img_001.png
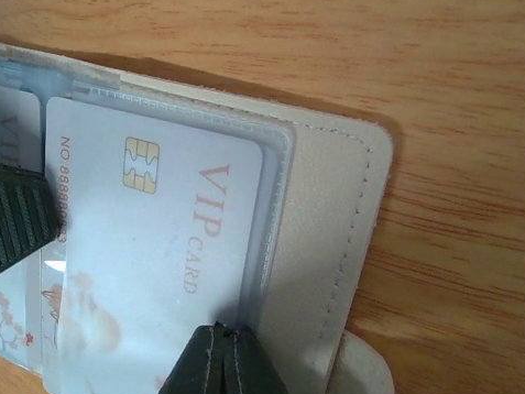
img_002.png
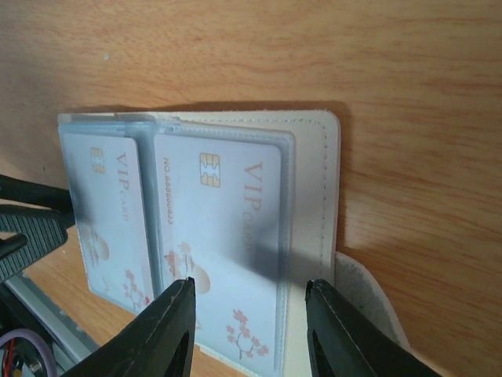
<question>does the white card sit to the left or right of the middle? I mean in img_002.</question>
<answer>left</answer>
